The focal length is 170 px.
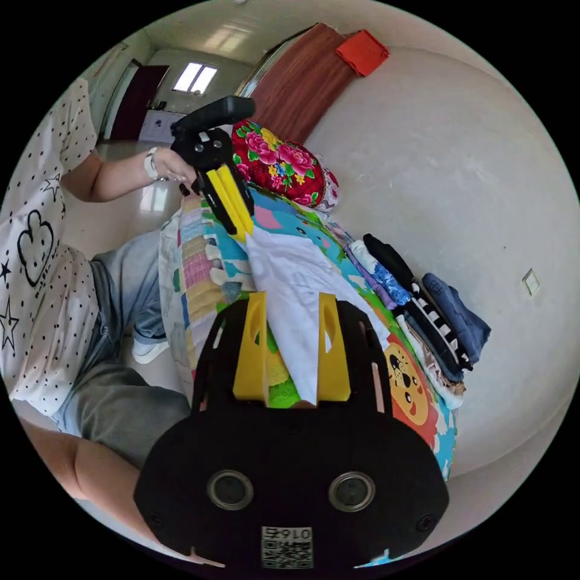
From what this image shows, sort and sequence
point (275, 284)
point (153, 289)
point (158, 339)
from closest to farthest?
point (275, 284) → point (153, 289) → point (158, 339)

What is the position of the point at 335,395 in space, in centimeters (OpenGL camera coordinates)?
(1.7, -3.9, -5.9)

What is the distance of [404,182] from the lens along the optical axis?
41.79 inches

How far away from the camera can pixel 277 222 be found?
0.787m

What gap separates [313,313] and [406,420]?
45.5cm

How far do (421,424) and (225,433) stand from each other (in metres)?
0.712

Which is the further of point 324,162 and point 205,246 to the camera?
point 324,162

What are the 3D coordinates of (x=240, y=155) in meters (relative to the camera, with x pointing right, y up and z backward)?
(-0.330, 0.885, -0.830)

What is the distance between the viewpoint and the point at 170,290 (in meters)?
0.476

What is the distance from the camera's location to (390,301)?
83.6cm

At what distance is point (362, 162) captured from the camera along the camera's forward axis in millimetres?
1298

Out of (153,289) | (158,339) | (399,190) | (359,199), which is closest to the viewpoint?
(153,289)

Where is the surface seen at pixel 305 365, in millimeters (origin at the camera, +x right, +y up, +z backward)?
(26, -138, -322)

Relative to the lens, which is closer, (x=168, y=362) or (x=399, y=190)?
(x=168, y=362)

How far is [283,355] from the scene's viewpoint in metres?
0.315

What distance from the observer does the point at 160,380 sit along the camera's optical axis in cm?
69.9

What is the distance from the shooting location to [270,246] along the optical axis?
541 millimetres

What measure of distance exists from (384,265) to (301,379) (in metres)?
0.861

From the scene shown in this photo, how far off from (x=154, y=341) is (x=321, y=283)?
0.877m

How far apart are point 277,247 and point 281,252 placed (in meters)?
0.028

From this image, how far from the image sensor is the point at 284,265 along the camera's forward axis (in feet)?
1.644

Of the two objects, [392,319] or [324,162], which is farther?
[324,162]

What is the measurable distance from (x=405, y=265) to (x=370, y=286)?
1.134ft
